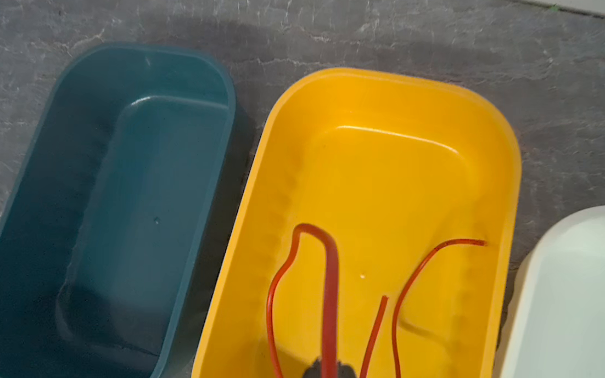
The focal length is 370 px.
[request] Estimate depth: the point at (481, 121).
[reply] approximately 22.6 cm
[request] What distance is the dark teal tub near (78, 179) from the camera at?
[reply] approximately 33.9 cm
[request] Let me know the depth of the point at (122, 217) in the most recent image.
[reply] approximately 34.3 cm
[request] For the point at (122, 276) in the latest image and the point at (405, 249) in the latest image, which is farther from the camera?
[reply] the point at (122, 276) in the latest image
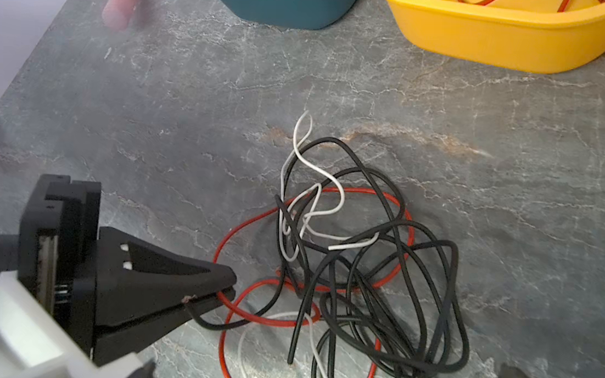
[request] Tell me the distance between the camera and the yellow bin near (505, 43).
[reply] approximately 20.1 cm
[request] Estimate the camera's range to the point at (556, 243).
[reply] approximately 19.6 cm
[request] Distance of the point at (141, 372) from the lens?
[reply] approximately 9.3 cm
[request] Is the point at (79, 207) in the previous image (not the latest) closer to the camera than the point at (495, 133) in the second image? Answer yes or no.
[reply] no
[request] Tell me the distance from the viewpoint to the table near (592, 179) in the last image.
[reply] approximately 19.6 cm
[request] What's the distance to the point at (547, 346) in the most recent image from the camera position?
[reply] approximately 18.6 cm
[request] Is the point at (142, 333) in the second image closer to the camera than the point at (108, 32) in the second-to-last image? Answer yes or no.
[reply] yes
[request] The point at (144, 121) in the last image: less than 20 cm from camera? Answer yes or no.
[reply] no
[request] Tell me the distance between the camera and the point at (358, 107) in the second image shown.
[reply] approximately 27.6 cm
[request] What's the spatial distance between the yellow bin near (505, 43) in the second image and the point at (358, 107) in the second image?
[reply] approximately 10.6 cm
